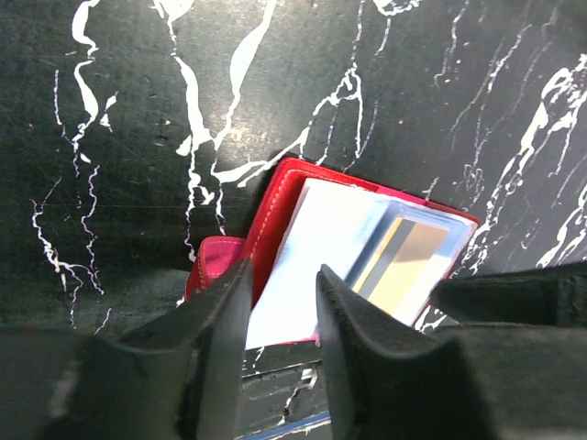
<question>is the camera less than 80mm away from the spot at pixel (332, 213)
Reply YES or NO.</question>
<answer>NO.</answer>
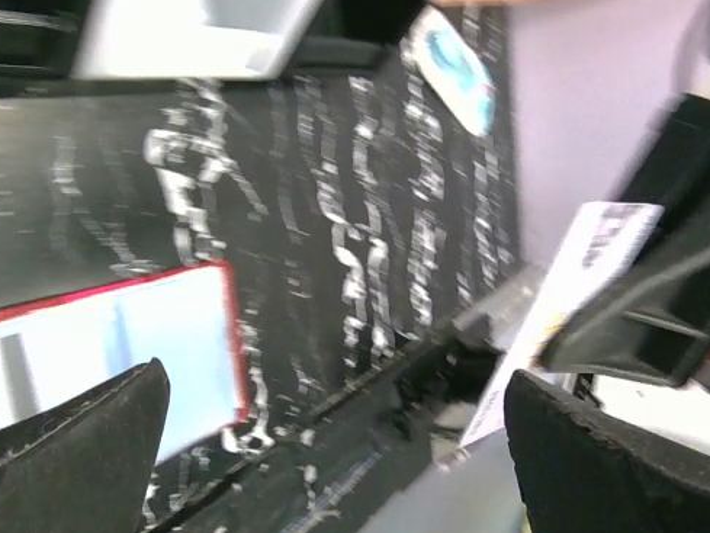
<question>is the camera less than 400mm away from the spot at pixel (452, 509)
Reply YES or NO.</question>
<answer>NO.</answer>
